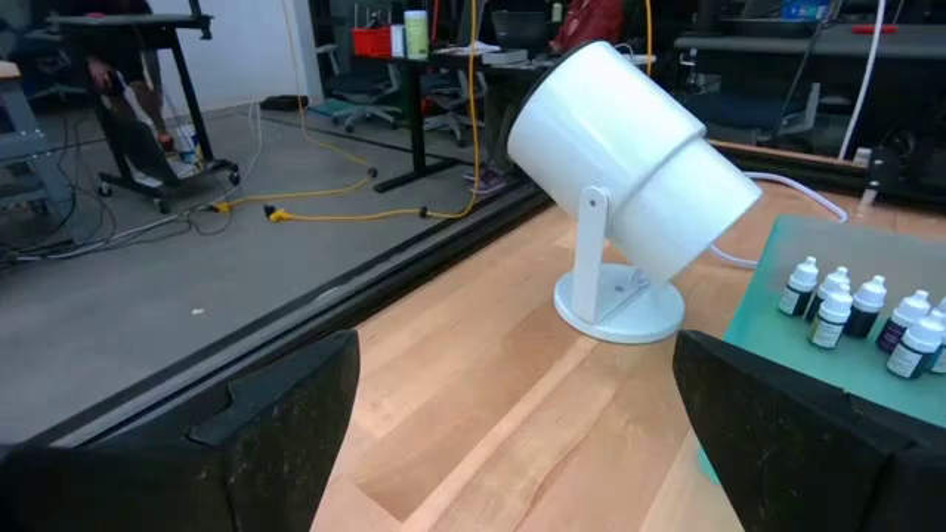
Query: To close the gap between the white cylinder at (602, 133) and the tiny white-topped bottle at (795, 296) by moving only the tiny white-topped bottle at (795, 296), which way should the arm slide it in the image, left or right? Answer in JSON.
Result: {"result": "left"}
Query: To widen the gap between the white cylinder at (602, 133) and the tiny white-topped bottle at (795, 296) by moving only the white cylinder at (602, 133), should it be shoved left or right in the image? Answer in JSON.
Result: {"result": "left"}
